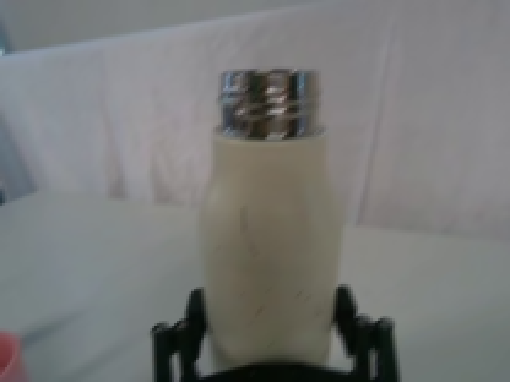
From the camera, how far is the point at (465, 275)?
34.3 cm.

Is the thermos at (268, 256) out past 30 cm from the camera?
No.

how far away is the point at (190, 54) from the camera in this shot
53.1 cm.

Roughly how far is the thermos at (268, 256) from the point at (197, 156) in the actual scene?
50.5 cm.

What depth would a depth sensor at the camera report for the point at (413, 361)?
25.0 cm.

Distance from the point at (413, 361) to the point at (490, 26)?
38.3 cm.

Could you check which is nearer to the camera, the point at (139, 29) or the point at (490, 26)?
The point at (490, 26).

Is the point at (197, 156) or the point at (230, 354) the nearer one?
The point at (230, 354).

